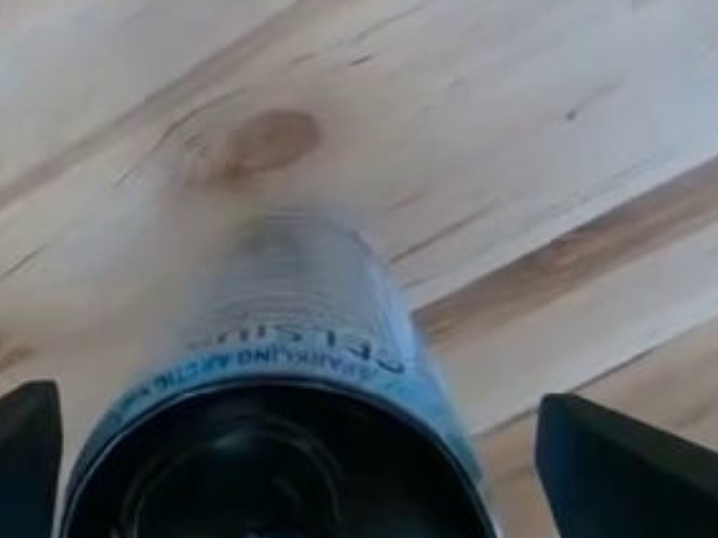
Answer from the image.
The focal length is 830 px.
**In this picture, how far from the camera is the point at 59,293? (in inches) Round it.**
Close to 10in.

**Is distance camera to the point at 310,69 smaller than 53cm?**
yes

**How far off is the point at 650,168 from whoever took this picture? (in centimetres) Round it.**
It's about 25cm away.

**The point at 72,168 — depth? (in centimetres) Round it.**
I'd say 24cm.

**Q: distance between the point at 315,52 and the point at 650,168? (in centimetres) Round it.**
Around 10cm, point to point.

